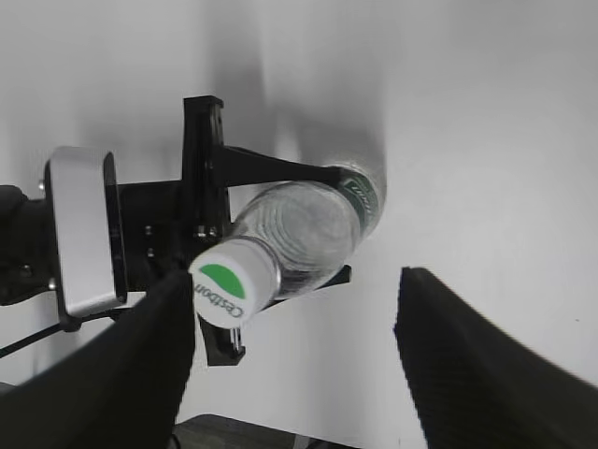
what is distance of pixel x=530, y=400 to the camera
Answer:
6.5cm
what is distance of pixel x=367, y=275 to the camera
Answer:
35.5cm
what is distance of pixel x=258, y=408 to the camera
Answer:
42.7cm
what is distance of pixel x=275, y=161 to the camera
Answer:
26.1cm
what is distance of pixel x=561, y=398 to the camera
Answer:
6.6cm
